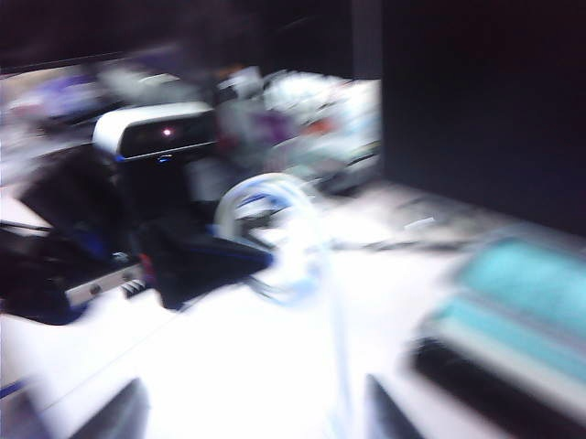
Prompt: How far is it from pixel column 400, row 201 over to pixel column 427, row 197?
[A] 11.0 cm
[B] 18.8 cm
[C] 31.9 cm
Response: [C]

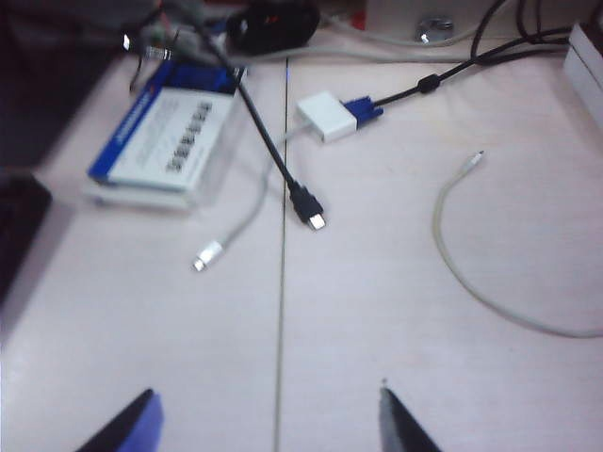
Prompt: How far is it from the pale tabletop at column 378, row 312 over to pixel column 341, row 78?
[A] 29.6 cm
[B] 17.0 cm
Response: [A]

